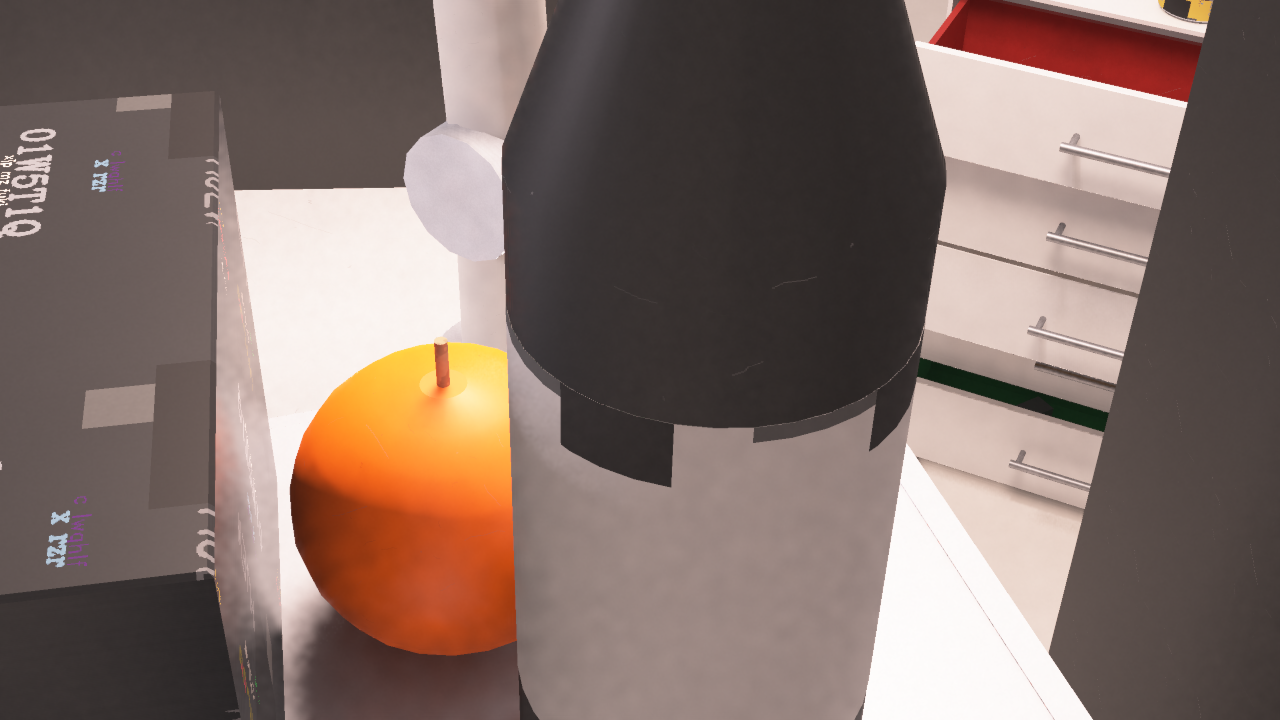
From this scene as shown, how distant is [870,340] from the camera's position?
215 millimetres

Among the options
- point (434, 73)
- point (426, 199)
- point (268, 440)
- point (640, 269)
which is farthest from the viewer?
point (434, 73)

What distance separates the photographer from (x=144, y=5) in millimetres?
990

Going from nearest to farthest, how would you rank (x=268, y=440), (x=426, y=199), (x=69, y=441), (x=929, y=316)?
1. (x=69, y=441)
2. (x=268, y=440)
3. (x=426, y=199)
4. (x=929, y=316)

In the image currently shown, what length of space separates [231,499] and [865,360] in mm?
100

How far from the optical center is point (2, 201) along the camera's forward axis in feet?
0.93

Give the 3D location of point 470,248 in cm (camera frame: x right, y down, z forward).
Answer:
(-8.2, -5.4, 80.5)

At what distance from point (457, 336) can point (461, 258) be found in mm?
74

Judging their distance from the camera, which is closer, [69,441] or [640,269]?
[640,269]

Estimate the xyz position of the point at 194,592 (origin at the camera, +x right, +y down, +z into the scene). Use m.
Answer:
(-0.058, 0.030, 0.216)

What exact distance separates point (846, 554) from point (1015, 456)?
6.760ft

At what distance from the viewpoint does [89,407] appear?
0.788ft

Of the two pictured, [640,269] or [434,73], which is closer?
[640,269]

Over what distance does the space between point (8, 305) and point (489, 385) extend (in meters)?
0.09

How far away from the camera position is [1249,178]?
1.01 meters

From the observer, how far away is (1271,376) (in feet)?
3.24

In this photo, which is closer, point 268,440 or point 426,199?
point 268,440

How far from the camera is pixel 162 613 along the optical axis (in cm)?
21.7

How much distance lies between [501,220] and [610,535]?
0.56 metres

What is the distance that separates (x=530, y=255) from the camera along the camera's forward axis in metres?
0.22

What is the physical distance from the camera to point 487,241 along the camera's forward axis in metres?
0.80

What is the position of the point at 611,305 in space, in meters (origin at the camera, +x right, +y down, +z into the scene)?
(-0.004, -0.007, 0.208)

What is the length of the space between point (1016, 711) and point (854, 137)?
16.7 centimetres
